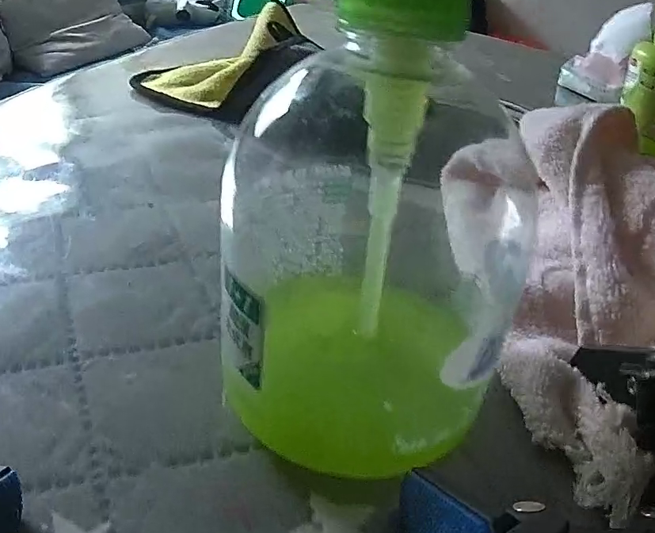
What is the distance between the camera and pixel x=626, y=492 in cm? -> 15.9
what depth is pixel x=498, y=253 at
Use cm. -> 13.1
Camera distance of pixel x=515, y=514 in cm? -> 9.7
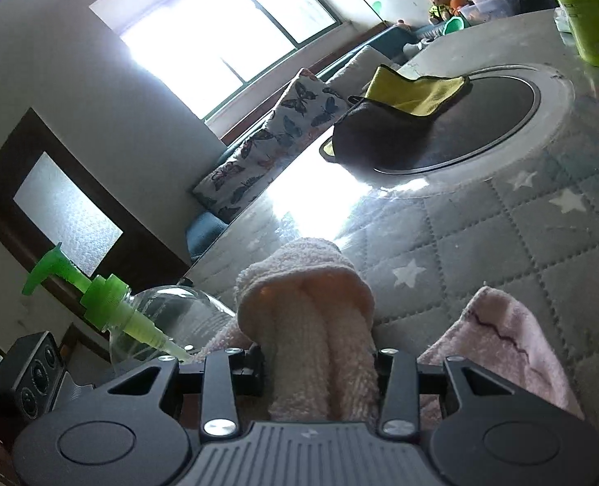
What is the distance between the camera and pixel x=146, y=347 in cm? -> 15.2
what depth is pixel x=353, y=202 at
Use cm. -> 31.0
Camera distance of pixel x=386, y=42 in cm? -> 210.2
